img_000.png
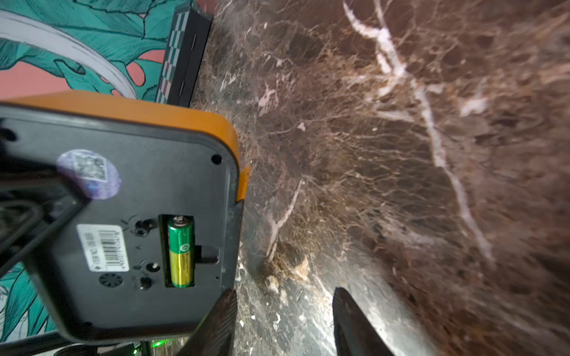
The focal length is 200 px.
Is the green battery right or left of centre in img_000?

Left

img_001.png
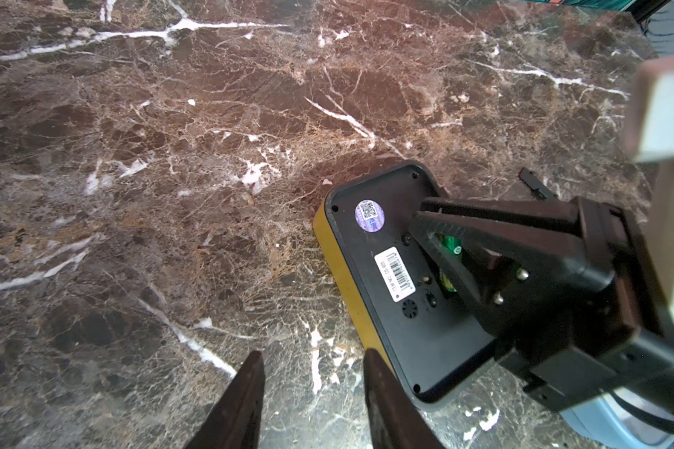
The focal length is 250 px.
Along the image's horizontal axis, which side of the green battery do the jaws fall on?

Left

